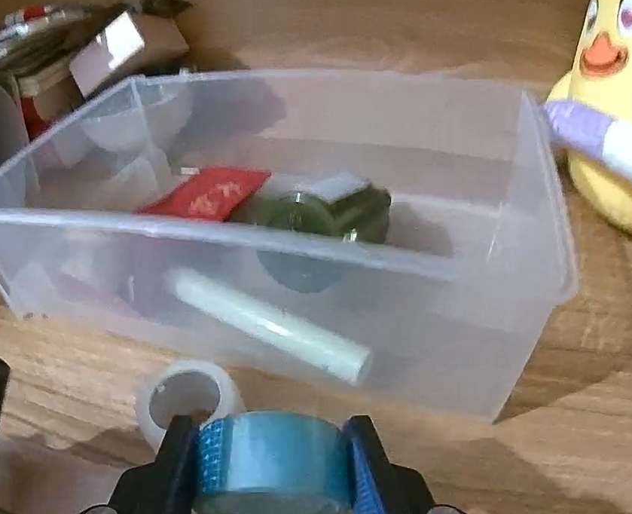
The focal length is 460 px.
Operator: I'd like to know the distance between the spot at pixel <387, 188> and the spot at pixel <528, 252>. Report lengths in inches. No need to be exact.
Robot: 5 inches
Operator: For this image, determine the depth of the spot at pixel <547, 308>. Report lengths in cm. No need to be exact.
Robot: 11 centimeters
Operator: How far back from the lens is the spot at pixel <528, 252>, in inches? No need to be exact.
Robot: 7 inches
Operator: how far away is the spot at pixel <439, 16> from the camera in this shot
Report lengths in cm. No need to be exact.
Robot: 31 centimeters
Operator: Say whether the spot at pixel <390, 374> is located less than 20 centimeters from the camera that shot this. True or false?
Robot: True
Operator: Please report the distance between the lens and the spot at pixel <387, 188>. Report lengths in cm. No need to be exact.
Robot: 29 centimeters
